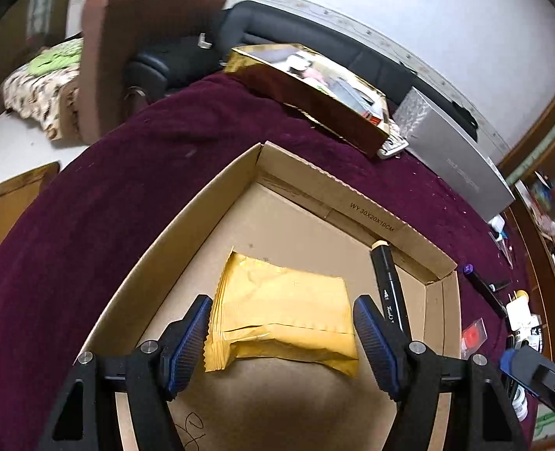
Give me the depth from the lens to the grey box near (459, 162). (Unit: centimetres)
Somewhere near 33.0 centimetres.

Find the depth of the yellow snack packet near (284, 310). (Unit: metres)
0.105 metres, roughly.

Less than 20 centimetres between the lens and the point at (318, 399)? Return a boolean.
True

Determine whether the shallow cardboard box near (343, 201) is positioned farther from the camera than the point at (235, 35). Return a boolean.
False

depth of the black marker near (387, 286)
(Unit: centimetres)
Its depth is about 15.6 centimetres.

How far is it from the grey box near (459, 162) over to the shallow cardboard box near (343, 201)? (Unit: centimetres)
Close to 34.3 centimetres.

